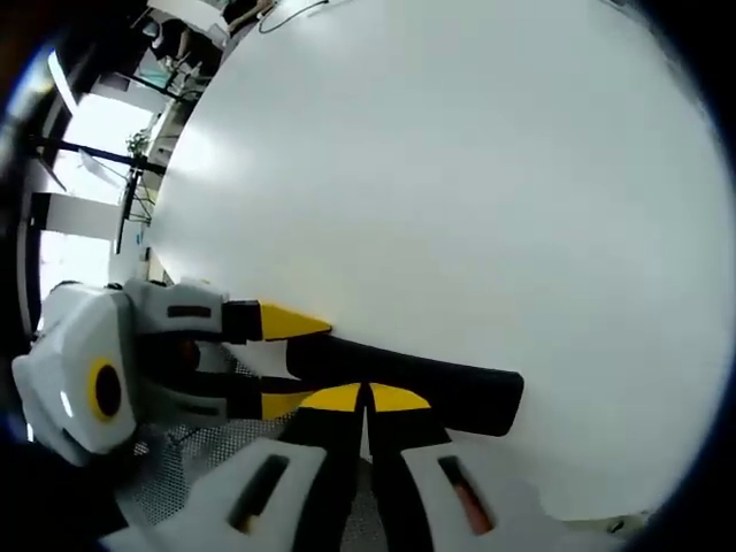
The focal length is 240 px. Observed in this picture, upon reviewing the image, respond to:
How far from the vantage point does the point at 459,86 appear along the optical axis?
12.9 cm

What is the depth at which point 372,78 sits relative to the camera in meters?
0.166

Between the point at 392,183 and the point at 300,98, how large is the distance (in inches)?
6.79

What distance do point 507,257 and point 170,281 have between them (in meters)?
0.494

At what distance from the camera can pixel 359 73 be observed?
17.3 centimetres

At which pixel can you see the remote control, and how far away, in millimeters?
(414, 381), 120 millimeters

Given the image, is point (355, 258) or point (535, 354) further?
point (355, 258)

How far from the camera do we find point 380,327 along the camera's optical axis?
14.7cm

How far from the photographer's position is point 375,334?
0.487 ft

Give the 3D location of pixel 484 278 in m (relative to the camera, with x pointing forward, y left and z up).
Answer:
(0.121, -0.064, -0.001)

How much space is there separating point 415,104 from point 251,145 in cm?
20.2

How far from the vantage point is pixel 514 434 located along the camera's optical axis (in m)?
0.102

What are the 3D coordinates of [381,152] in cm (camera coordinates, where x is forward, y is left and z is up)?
(15.5, -1.1, 8.8)

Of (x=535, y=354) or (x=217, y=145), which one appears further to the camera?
(x=217, y=145)

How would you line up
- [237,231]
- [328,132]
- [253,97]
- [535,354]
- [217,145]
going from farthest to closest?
[217,145], [253,97], [237,231], [328,132], [535,354]

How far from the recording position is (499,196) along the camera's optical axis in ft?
0.388

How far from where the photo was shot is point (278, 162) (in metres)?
0.207

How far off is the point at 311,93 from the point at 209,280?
9.64 inches
